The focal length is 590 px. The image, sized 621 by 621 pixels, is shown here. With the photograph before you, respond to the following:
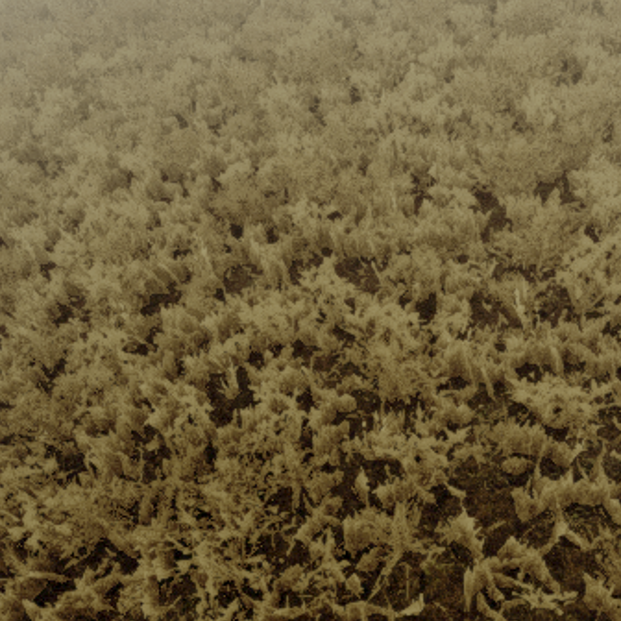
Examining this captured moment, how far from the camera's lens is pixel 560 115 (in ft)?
19.5

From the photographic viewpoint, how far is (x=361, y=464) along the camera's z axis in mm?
4458

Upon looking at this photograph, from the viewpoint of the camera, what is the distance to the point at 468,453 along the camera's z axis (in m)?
4.30

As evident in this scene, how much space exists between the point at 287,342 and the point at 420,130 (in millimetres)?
3210

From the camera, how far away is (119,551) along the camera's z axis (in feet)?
14.5

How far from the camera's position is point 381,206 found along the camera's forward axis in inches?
230

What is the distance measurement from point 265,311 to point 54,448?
221 cm

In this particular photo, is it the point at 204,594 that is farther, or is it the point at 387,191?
the point at 387,191

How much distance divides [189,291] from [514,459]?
3.15 m

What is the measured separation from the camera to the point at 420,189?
6.24 meters

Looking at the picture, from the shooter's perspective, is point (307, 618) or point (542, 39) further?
point (542, 39)

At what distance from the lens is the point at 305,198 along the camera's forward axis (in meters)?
5.94

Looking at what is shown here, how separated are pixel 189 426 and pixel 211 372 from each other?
74cm

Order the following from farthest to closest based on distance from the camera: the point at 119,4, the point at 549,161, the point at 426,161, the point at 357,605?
the point at 119,4 → the point at 426,161 → the point at 549,161 → the point at 357,605

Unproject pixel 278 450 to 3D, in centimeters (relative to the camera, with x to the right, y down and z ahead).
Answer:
(-25, 104, 448)

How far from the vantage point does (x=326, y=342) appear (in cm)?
511

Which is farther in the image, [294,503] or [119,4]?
[119,4]

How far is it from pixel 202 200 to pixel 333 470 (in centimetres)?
361

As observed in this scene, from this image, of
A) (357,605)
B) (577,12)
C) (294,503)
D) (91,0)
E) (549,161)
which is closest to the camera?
(357,605)

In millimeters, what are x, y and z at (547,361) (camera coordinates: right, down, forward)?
(1834, 382, 4646)

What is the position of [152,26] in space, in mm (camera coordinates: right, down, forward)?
(-2711, -4874, 9873)

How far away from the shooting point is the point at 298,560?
4117mm

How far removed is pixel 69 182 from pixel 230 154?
6.76ft
